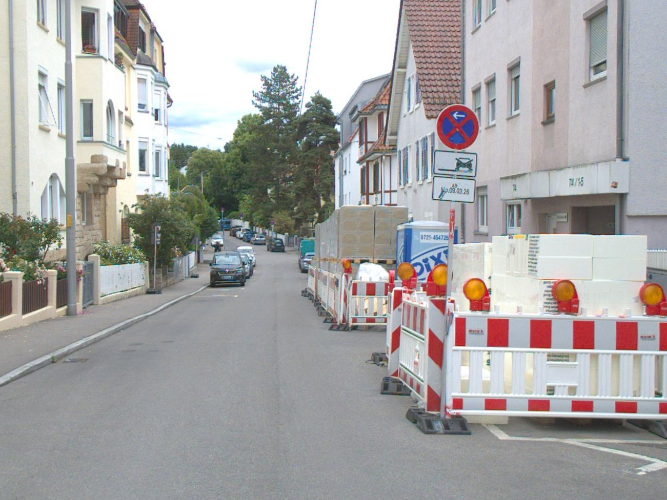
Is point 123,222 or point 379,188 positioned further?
point 379,188

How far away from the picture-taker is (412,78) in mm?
36303

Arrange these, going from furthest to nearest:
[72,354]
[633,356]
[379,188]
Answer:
[379,188] > [72,354] > [633,356]

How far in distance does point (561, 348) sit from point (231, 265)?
35566 millimetres

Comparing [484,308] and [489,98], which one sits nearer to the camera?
[484,308]

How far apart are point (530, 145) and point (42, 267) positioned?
13.1 m

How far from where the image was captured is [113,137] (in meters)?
33.2

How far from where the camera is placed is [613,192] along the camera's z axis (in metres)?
14.3

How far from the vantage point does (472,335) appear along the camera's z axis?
771 centimetres

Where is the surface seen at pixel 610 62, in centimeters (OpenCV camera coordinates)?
(492, -318, 1512)

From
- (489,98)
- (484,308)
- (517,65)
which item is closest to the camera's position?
(484,308)

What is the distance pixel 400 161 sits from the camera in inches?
1543

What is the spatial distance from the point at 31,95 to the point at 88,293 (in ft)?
20.1

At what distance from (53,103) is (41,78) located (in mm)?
1086

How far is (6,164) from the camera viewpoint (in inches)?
971

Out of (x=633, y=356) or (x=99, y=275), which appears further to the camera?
(x=99, y=275)

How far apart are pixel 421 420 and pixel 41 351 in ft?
26.2

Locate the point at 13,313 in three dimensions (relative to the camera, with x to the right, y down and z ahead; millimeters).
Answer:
(-6741, 1284, 17029)

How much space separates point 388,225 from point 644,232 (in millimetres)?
7287

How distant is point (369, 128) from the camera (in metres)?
50.9

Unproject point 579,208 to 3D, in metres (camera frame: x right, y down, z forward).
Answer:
(4.92, -0.80, 17.00)

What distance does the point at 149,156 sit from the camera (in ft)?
146

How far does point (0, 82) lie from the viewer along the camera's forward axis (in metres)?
24.5
